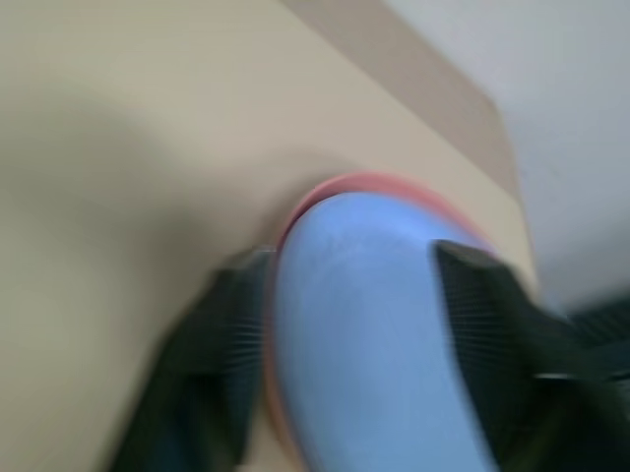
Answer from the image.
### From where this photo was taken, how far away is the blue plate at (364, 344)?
Approximately 19.0 cm.

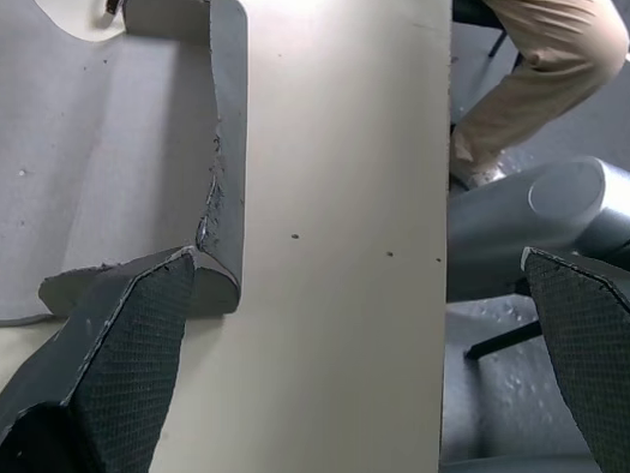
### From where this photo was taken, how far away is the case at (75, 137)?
Approximately 19.8 cm.

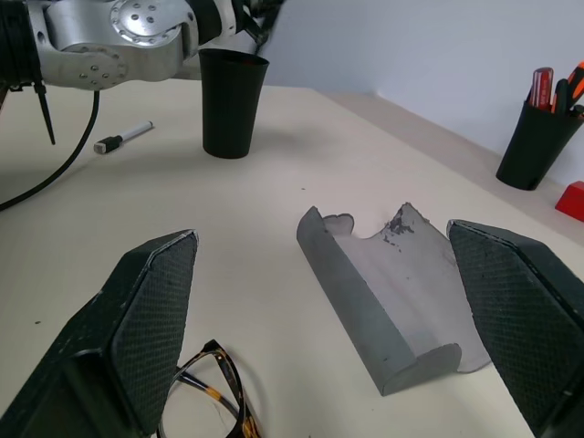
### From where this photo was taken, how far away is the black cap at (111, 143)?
Approximately 40.7 cm.

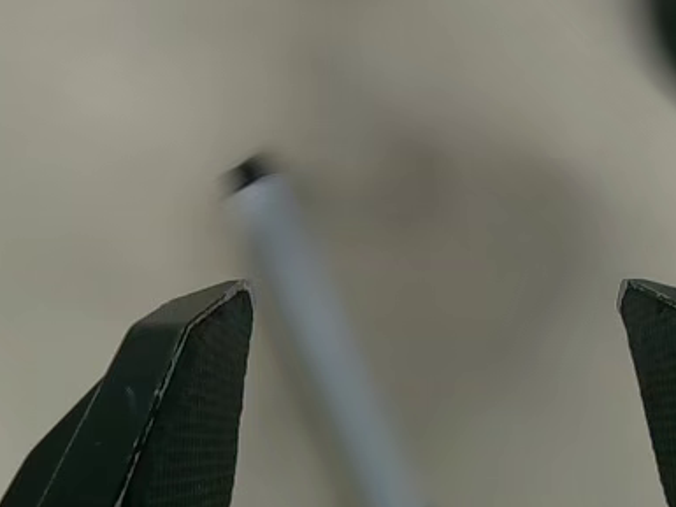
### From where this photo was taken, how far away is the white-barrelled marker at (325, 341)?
Approximately 13.1 cm.

